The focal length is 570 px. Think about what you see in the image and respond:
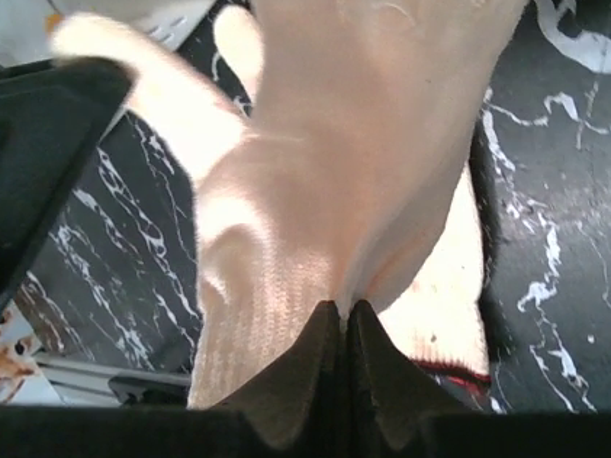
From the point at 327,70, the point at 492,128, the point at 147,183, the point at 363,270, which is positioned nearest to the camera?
the point at 363,270

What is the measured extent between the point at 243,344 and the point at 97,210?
328 millimetres

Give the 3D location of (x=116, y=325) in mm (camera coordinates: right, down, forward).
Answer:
(-179, 92, 558)

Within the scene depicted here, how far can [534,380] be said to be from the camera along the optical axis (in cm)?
26.8

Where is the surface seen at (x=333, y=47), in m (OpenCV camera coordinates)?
(0.008, -0.054, 0.171)

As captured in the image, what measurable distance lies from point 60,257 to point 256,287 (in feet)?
1.465

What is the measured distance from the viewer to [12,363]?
77.0 centimetres

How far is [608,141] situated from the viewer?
194 millimetres

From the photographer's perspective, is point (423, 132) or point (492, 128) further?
point (492, 128)

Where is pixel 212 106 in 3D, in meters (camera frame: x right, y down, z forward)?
(-0.028, -0.038, 0.180)

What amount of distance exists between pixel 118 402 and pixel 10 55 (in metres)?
0.428

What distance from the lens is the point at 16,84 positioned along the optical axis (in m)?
0.164

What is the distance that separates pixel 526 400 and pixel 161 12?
0.250 m

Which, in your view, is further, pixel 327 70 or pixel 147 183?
pixel 147 183

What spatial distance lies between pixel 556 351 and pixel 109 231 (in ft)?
1.152

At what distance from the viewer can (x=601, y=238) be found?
21.2 cm

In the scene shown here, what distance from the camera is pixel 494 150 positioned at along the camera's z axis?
0.733 feet

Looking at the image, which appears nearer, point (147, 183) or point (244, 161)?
point (244, 161)

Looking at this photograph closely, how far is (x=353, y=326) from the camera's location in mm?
119

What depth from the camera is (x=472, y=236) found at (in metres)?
0.240

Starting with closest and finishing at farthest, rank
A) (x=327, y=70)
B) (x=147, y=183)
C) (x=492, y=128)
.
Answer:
(x=327, y=70), (x=492, y=128), (x=147, y=183)

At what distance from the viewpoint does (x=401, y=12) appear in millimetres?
162

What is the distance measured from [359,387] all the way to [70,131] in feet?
0.417
